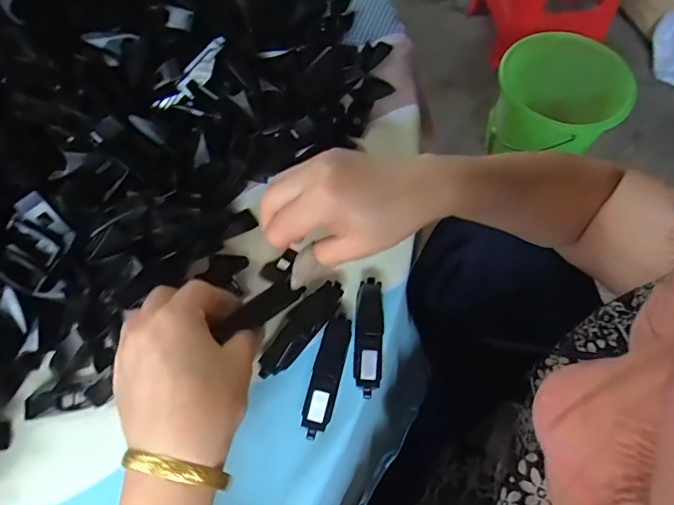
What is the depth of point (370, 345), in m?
0.298
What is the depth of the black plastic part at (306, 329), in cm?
31.3
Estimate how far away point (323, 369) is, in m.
0.288
